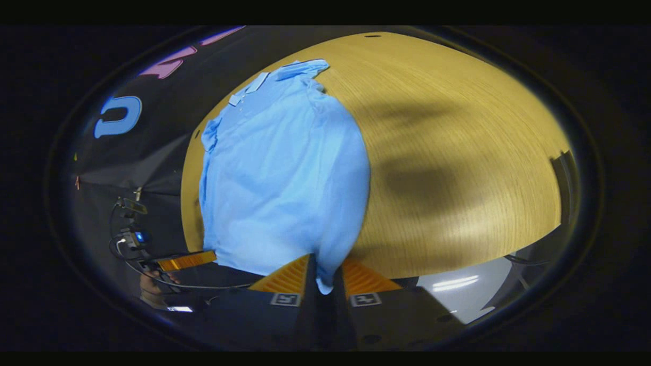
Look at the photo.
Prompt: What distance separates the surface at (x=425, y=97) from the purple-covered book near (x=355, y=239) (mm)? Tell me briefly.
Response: I don't see any purple-covered book in this image.

